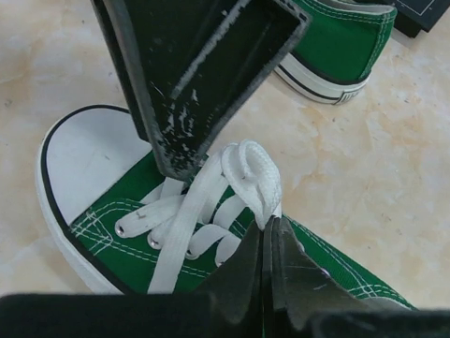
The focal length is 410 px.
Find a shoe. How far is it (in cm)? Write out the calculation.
Location: (326, 68)
Edges: (313, 100), (341, 1)
Size in the image = sqrt((341 - 313)^2 + (100 - 1)^2) = 103 px
Actual size ≈ 7.2 cm
Depth = focal length * actual size / size in the image = 410 * 7.2 / 103 = 28.7 cm
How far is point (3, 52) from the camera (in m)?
0.272
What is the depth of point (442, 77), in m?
0.363
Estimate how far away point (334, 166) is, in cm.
28.7
